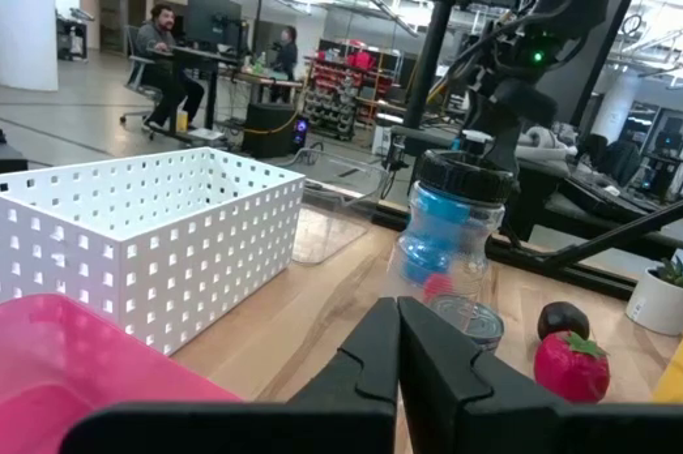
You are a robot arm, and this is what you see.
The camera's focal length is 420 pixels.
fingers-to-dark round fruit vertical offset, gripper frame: down by 19.2 centimeters
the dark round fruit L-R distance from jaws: right by 22.0 centimeters
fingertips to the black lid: 18.8 centimeters
